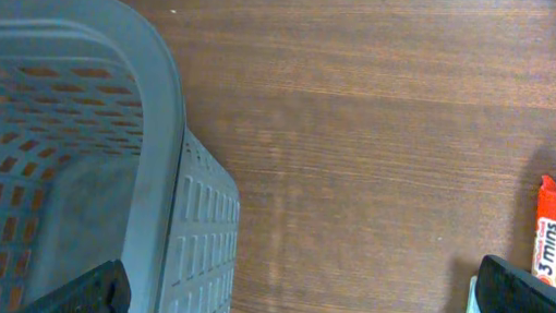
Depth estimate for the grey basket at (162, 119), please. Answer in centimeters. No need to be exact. 16 cm, roughly.
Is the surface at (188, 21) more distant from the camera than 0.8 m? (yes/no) No
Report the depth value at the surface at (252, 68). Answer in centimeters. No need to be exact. It's roughly 47 cm from the lens.
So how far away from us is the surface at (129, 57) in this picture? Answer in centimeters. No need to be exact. About 17 cm.
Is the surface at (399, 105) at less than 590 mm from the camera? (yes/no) Yes
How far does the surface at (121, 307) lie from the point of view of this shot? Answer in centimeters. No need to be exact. Around 10 cm.
